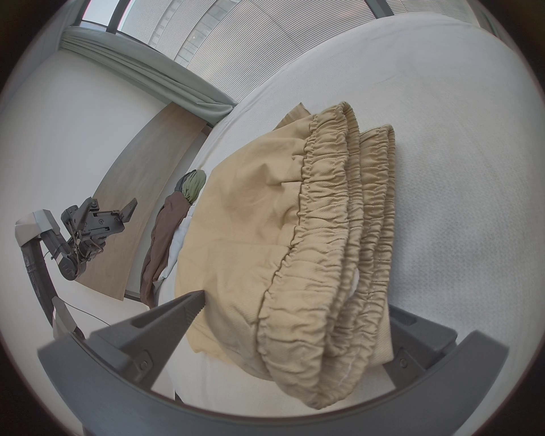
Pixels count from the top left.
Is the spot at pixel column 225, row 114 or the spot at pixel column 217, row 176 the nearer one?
That would be the spot at pixel column 217, row 176.
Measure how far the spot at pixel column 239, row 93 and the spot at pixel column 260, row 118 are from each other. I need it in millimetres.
They're about 1034 mm apart.
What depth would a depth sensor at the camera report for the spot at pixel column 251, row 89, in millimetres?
The spot at pixel column 251, row 89 sits about 926 mm away.
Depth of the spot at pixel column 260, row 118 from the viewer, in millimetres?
Depth: 314 mm.
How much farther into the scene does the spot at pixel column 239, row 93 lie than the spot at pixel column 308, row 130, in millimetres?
It's 859 mm farther away.
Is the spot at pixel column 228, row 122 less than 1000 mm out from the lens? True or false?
True.
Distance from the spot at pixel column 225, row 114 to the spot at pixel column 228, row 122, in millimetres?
Roughly 506 mm.
